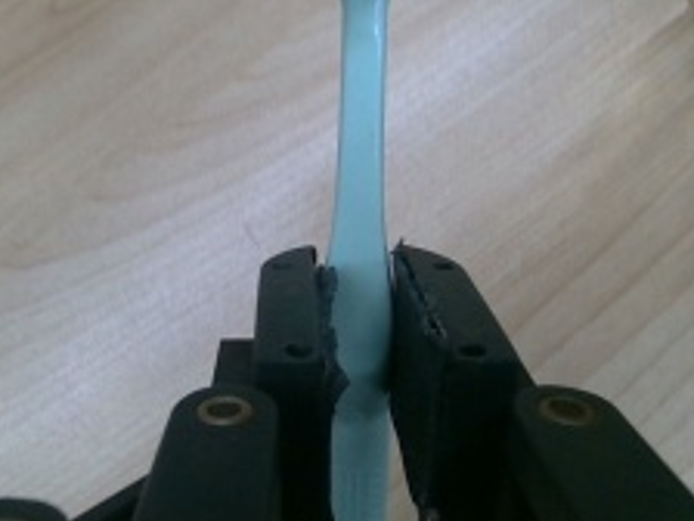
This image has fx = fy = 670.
Is the spot at <398, 358> nearer to the point the photo was taken from than the spot at <280, 234>? Answer yes or no. yes
distance from camera to the pale blue-green toothbrush near <360, 113>? Give it in metres. Digits only. 0.09
Which would the camera see as farther away: the spot at <326, 476> or the spot at <44, 305>? spot at <44, 305>
How far is the spot at <252, 113> from me, looking through this camera? Give it in metres. Digits only. 0.19
Looking at this photo, what's the depth of the spot at <584, 206>? Give it in metres. Digits only. 0.19
